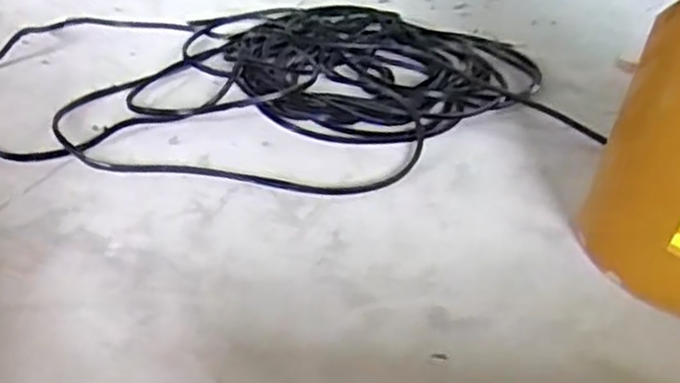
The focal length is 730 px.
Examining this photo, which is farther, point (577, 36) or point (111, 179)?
point (577, 36)

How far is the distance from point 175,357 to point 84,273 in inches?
6.53

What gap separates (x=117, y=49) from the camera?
1.235m

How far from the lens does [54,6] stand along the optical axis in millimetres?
1454

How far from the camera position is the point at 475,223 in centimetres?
92.5

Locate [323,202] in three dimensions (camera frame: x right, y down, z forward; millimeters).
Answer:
(-24, 14, 913)

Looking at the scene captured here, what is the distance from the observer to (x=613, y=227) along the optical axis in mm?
858

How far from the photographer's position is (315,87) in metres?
1.165

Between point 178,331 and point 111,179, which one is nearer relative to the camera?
point 178,331

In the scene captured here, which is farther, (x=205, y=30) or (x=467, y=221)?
(x=205, y=30)

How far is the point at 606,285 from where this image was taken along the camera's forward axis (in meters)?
0.843

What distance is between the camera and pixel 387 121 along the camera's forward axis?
1.079 m

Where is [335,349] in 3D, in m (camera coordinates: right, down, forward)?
(-0.006, 0.150, 0.704)

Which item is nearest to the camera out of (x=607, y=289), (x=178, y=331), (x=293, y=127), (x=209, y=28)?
(x=178, y=331)

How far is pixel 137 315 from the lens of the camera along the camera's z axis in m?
0.704

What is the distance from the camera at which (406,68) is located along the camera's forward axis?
1217mm

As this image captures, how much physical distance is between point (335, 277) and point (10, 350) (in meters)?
0.348

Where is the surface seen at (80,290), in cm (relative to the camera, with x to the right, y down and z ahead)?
(-26.9, 10.1, 72.5)

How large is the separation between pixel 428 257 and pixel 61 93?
0.608m

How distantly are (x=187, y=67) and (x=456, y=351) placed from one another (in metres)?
0.667

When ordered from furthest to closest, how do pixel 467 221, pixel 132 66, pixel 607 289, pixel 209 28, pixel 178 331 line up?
pixel 209 28 > pixel 132 66 > pixel 467 221 > pixel 607 289 > pixel 178 331

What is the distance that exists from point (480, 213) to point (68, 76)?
651 mm

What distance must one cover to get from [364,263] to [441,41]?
587mm
